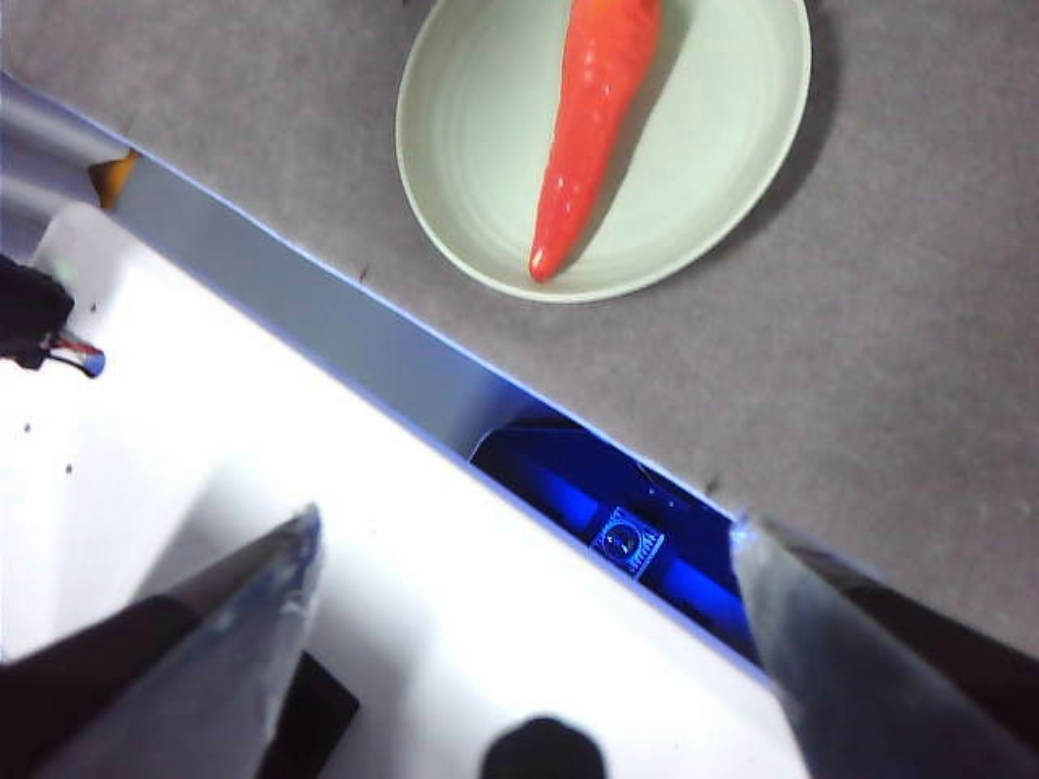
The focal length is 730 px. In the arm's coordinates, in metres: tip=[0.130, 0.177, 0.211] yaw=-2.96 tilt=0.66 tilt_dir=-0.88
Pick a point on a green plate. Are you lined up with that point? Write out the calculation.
Green plate: at (716, 112)
Spot straight below the gripper: (691, 532)
Error right in the image: about 0.020 m
Error up in the image: about 0.190 m
Image right, in the arm's axes = (cos(yaw), sin(yaw)) = (cos(-2.96), sin(-2.96)) = (-0.984, -0.181)
Image up, in the arm's axes = (-sin(yaw), cos(yaw)) = (0.181, -0.984)
Move = error right * image right + error up * image up = 0.020 * (-0.984, -0.181) + 0.190 * (0.181, -0.984) = (0.015, -0.191) m
Goal = tip + move = (0.130, 0.177) + (0.015, -0.191) = (0.145, -0.014) m
Length of the move = sqrt(0.015^2 + (-0.191)^2) = 0.192 m
Lined up (within 0.02 m)? 0.192 >= 0.02, so no
